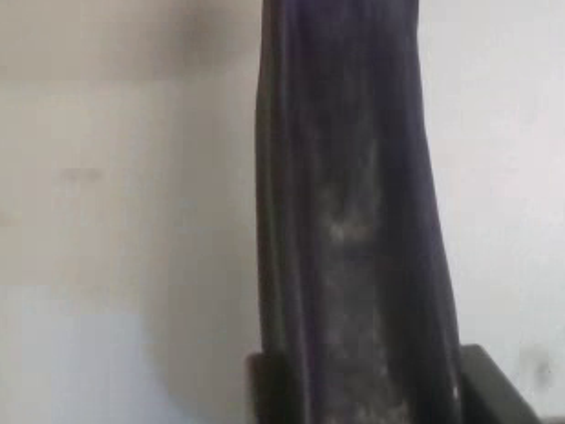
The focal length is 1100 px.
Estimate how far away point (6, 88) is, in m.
0.301
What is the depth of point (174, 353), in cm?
28.8
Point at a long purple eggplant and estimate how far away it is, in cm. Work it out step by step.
Position in the image: (357, 291)
Edges: (261, 198), (432, 179)
Span in the image = sqrt((432 - 261)^2 + (198 - 179)^2) = 172 px
True span: about 2.9 cm
Depth = focal length * true span / span in the image = 1100 * 2.9 / 172 = 18.5 cm
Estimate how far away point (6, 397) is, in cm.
28.5
